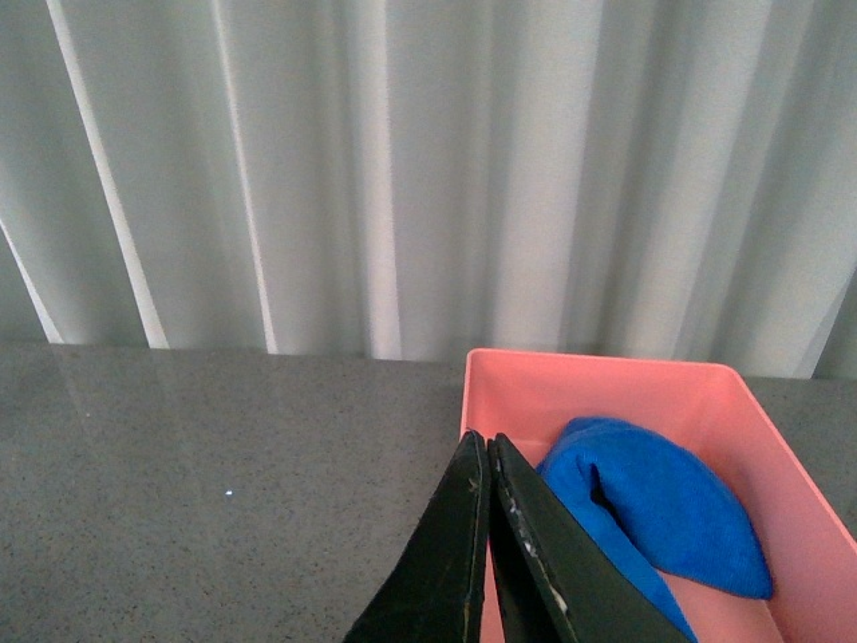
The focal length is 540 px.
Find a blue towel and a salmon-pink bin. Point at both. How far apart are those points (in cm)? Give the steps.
Blue towel: pixel (656, 503), depth ~ 40.1 cm
Salmon-pink bin: pixel (603, 379), depth ~ 50.9 cm
Difference across the image ~ 8.3 cm
Depth difference = 50.9 - 40.1 = 10.8 cm
Distance = sqrt(difference across the image**2 + depth difference**2) = sqrt(8.3**2 + 10.8**2) = 13.6 cm
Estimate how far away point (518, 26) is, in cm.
50.0
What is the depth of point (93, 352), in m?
0.704
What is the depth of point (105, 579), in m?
0.413
